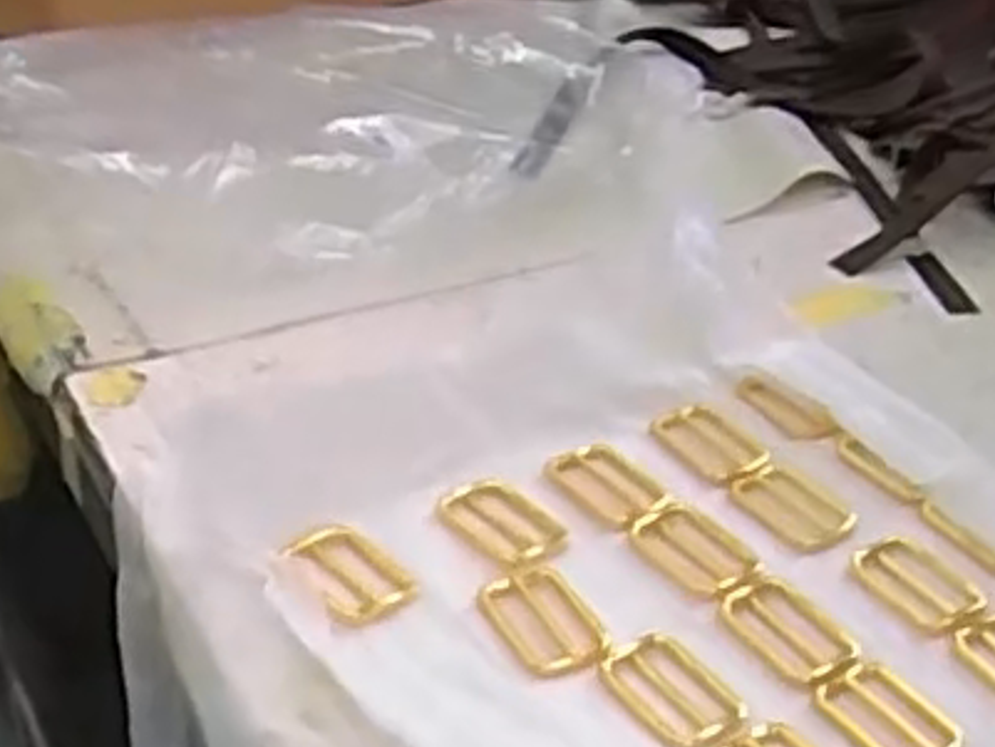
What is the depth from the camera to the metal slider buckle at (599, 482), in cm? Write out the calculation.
Edges: (561, 453), (645, 517)
Actual span across the line of sight ≈ 3.9 cm
Span in pixels = √((645 - 561)² + (517 - 453)²) = 106 px
Focal length ≈ 1500 px
Distance = focal length · actual span / span in pixels = 1500 · 3.9 / 106 = 55.2 cm
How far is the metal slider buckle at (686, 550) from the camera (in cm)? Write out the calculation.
Edges: (644, 515), (740, 586)
Actual span across the line of sight ≈ 4.1 cm
Span in pixels = √((740 - 644)² + (586 - 515)²) = 119 px
Distance = focal length · actual span / span in pixels = 1500 · 4.1 / 119 = 51.7 cm
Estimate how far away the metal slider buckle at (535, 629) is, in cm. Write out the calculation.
Edges: (507, 573), (581, 671)
Actual span across the line of sight ≈ 3.9 cm
Span in pixels = √((581 - 507)² + (671 - 573)²) = 123 px
Distance = focal length · actual span / span in pixels = 1500 · 3.9 / 123 = 47.6 cm
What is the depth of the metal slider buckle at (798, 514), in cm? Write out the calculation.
Edges: (749, 473), (838, 545)
Actual span across the line of sight ≈ 4.2 cm
Span in pixels = √((838 - 749)² + (545 - 473)²) = 114 px
Distance = focal length · actual span / span in pixels = 1500 · 4.2 / 114 = 55.3 cm
